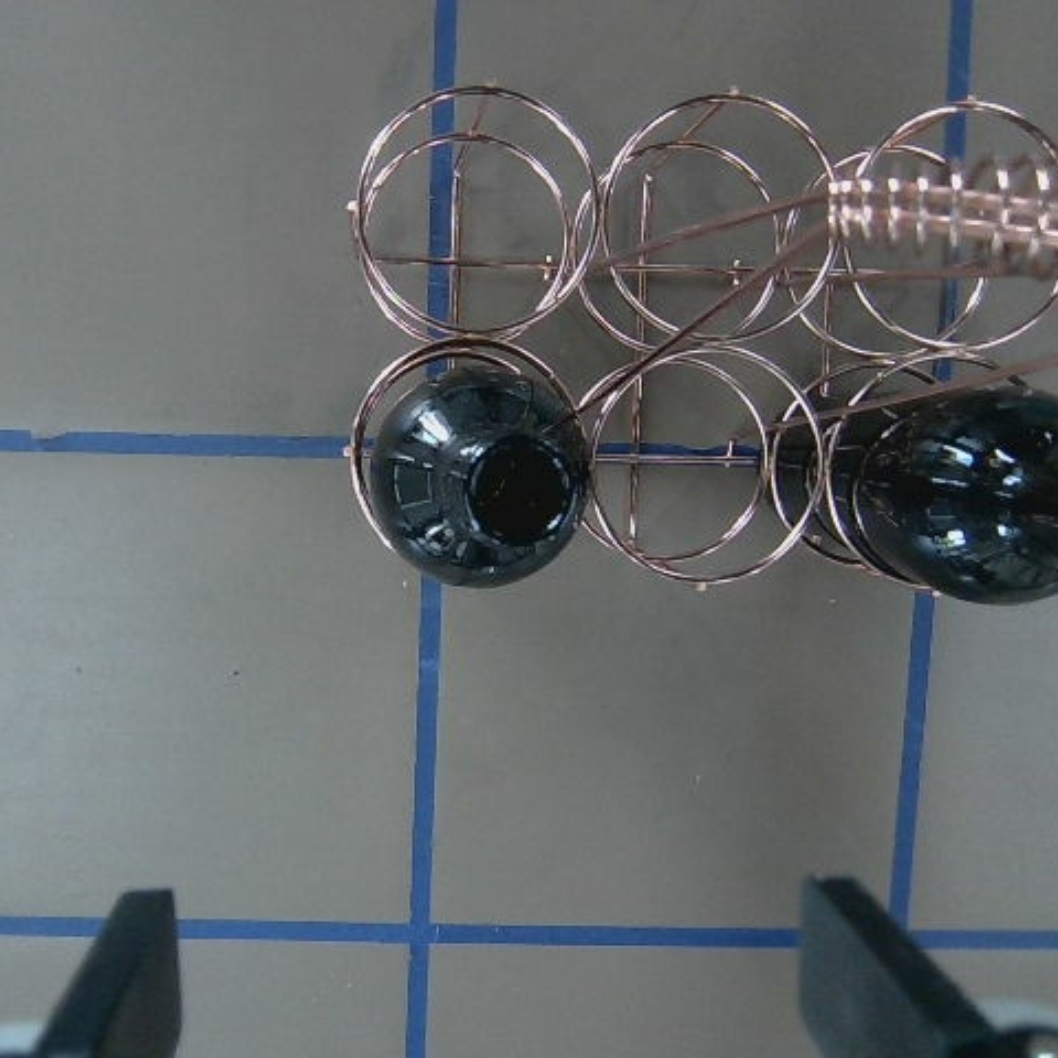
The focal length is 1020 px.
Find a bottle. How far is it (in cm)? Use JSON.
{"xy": [481, 450], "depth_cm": 22.8}
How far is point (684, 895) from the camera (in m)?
0.503
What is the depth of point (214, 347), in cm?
47.4
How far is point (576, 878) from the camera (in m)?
0.502
